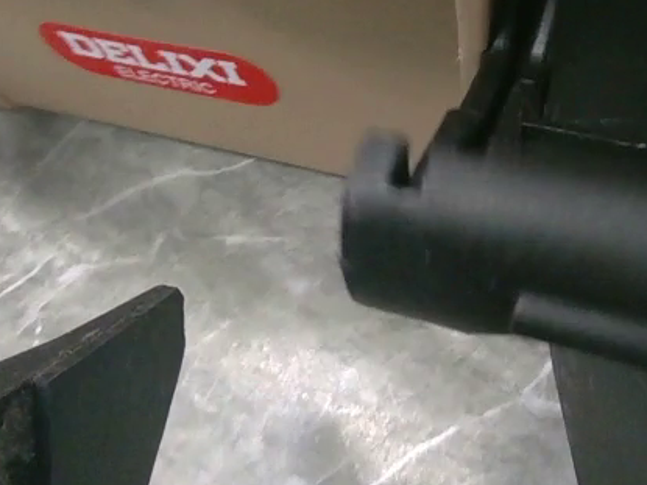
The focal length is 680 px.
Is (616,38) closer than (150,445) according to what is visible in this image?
Yes

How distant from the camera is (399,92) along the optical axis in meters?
0.166

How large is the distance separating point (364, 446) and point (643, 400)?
13.3 centimetres

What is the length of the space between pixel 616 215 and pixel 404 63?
0.096 meters

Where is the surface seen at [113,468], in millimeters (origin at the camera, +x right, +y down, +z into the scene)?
(-34, 37, 117)

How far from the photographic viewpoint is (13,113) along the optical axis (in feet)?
0.976

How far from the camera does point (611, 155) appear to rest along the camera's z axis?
0.087 meters

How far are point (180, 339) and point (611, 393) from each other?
0.298 feet

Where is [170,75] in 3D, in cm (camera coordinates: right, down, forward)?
(-4.5, -5.0, 20.5)

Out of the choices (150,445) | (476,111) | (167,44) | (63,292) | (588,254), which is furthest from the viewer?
(63,292)

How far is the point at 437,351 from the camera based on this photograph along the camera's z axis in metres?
0.217

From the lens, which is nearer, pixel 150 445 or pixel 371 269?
pixel 371 269

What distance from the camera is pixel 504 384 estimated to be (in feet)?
0.685

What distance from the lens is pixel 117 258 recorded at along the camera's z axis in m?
0.258

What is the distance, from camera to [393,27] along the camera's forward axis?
14.0cm

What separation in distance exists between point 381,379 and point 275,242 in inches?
2.48

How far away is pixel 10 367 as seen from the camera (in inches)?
4.04

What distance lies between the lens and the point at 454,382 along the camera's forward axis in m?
0.213

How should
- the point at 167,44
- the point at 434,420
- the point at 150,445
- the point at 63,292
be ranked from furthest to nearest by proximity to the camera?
the point at 63,292, the point at 434,420, the point at 167,44, the point at 150,445

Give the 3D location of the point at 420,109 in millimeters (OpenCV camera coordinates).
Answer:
(25, -34, 171)

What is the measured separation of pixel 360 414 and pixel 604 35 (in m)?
0.156

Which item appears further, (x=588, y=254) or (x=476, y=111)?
(x=476, y=111)

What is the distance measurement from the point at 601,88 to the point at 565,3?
0.045 ft
